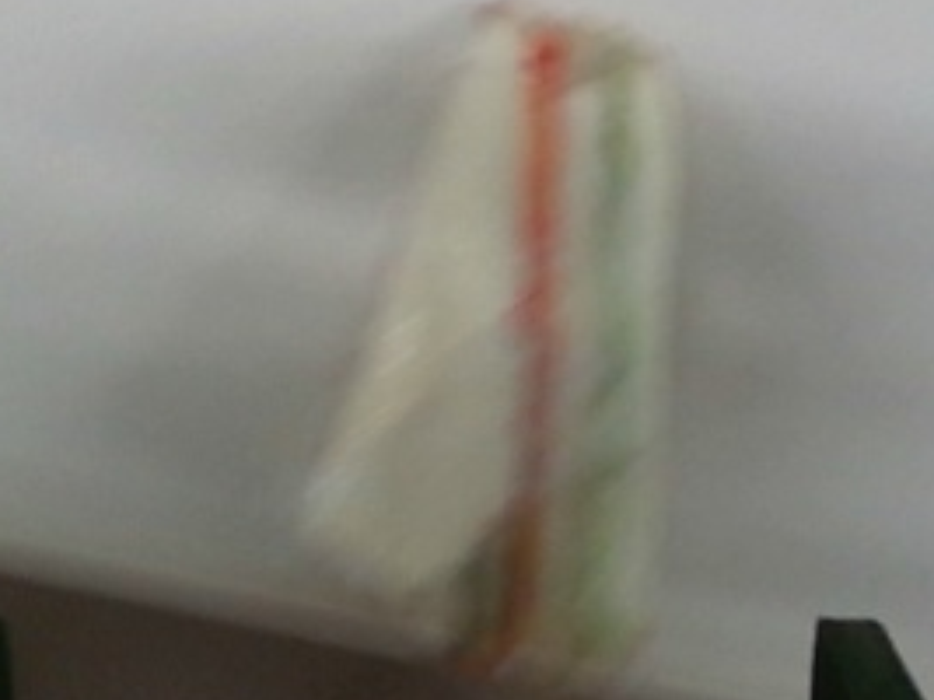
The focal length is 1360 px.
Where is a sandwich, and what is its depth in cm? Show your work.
Pixel: (515, 362)
Opposite edges: (456, 655), (575, 19)
Span in the image = √((575 − 456)² + (655 − 19)²) = 647 px
Actual span ≈ 15.8 cm
Depth = focal length × actual span ÷ span in the image = 1360 × 15.8 ÷ 647 = 33.2 cm
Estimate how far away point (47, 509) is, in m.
0.358
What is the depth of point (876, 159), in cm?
34.5
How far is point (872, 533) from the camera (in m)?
0.375
